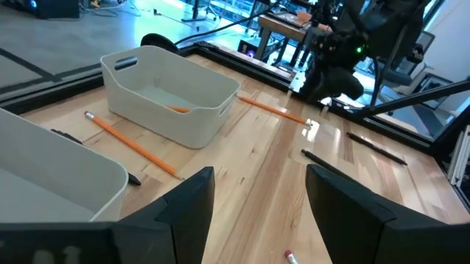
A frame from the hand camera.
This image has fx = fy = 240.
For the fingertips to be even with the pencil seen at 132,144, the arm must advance 21.2 centimetres.
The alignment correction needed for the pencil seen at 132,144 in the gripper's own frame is 15.9 centimetres left and 7.1 centimetres down.
